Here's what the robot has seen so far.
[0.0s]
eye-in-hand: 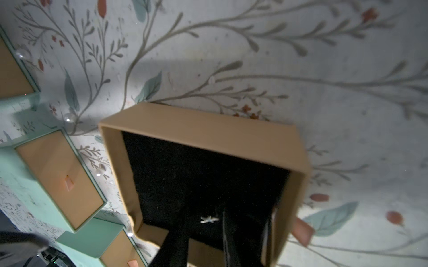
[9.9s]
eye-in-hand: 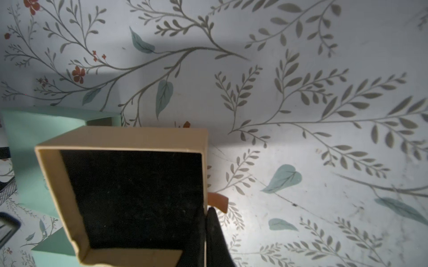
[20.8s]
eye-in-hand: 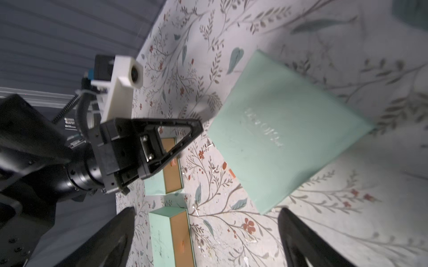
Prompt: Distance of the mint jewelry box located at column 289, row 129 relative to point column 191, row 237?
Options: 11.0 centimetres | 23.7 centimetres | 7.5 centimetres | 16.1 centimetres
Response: 23.7 centimetres

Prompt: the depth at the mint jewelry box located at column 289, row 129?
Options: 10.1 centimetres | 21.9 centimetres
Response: 10.1 centimetres

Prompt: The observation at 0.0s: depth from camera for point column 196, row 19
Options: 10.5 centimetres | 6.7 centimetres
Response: 6.7 centimetres

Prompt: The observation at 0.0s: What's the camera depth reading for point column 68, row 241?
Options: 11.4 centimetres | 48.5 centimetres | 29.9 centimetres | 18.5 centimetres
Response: 18.5 centimetres

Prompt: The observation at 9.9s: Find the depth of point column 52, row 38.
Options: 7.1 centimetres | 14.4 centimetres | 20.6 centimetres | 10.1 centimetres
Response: 14.4 centimetres

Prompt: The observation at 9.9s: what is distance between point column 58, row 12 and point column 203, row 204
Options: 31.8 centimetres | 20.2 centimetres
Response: 20.2 centimetres

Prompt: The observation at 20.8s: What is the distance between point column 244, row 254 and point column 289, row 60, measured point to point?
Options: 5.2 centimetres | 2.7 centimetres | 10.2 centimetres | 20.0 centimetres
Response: 20.0 centimetres

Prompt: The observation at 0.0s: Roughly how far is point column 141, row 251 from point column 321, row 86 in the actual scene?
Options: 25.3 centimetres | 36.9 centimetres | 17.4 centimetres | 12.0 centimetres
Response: 25.3 centimetres

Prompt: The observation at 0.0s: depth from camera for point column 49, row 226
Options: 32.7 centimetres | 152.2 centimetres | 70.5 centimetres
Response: 32.7 centimetres

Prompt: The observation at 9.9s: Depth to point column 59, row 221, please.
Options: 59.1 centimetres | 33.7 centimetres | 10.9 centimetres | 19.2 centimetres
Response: 19.2 centimetres

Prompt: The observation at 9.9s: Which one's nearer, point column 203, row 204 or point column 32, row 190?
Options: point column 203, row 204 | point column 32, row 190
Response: point column 203, row 204

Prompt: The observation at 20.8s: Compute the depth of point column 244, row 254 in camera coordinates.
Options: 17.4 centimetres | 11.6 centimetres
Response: 17.4 centimetres

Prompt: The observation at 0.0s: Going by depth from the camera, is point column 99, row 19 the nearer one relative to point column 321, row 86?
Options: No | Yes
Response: No

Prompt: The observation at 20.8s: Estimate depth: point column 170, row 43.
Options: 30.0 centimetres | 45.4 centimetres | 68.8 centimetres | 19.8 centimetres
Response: 30.0 centimetres

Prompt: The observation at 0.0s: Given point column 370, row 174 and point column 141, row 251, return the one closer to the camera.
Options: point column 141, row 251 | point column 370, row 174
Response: point column 370, row 174

